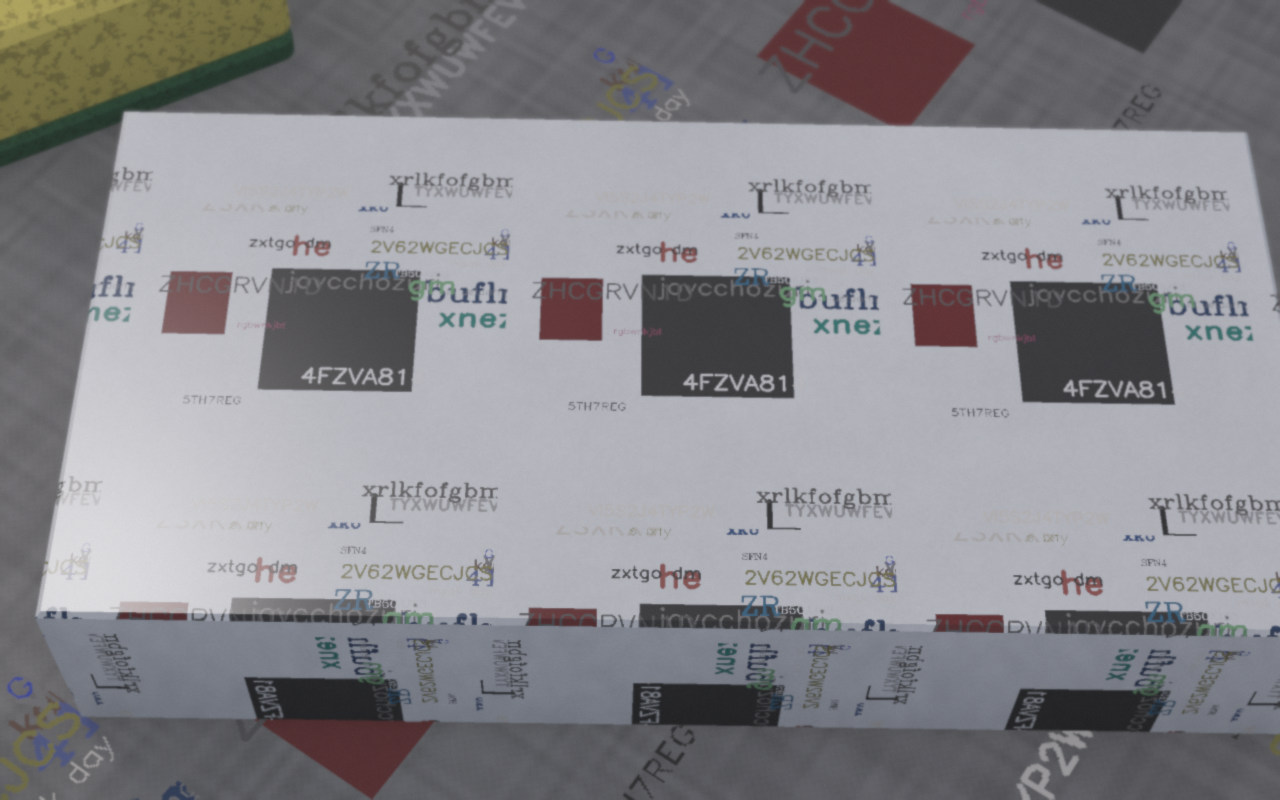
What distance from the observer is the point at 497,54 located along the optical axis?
410mm

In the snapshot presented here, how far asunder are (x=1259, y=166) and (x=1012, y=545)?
4.82 inches

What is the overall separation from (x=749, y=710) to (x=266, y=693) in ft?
0.241

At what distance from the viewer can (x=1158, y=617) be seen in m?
0.309

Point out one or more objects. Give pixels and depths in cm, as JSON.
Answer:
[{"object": "box", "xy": [674, 427], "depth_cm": 32.5}]

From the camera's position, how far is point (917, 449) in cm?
32.4

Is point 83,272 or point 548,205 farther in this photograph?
point 83,272

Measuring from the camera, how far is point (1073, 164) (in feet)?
1.161

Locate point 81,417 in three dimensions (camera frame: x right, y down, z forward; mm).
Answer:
(-84, 3, 323)

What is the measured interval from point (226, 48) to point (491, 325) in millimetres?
98

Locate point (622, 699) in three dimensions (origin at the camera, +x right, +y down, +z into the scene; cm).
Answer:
(-0.3, 4.6, 32.8)

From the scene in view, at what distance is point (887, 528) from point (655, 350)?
0.151 feet

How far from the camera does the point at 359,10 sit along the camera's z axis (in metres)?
0.416

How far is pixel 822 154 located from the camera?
0.354 metres

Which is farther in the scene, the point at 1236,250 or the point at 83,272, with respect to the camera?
the point at 83,272

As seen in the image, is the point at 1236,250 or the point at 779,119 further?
the point at 779,119

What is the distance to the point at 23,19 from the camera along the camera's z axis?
0.371 m

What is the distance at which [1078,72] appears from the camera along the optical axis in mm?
411
